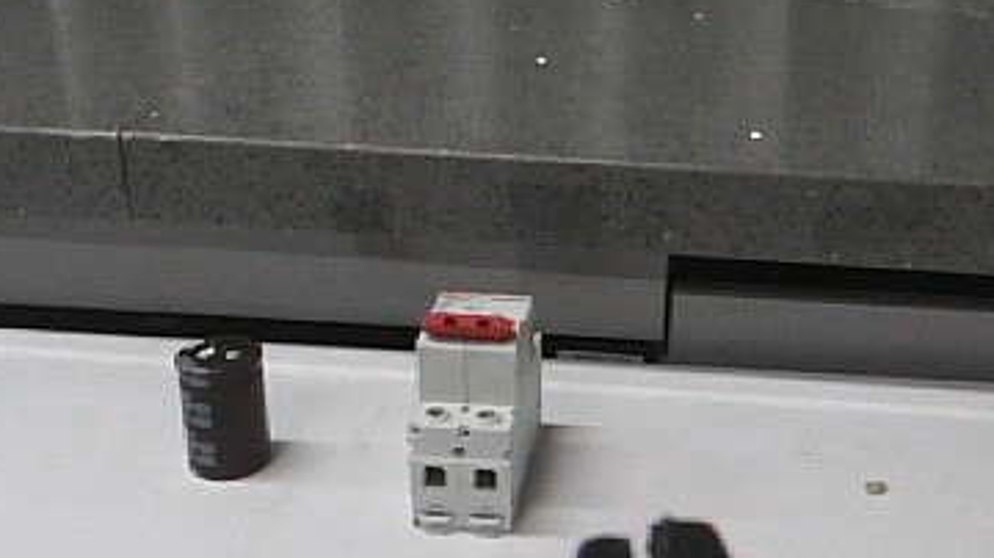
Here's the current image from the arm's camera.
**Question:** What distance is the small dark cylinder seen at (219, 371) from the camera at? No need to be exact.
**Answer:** It's roughly 49 centimetres from the lens.

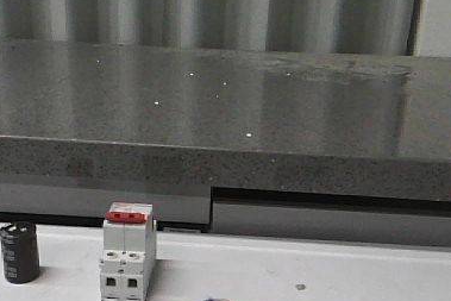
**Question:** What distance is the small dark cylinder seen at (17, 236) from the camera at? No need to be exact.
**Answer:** It's roughly 49 centimetres from the lens.

